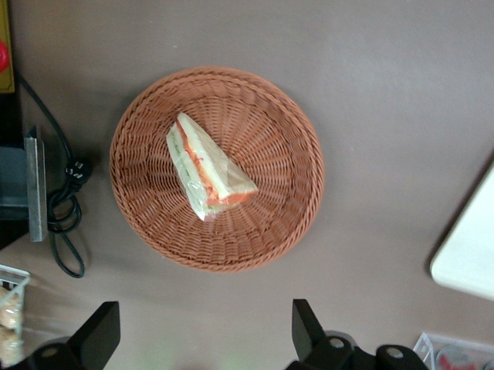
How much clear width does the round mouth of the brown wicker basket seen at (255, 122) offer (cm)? about 27.3 centimetres
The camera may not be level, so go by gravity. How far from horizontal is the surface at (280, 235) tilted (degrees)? about 61 deg
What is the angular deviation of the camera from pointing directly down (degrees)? about 20 deg
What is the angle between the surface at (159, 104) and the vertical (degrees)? about 29 deg
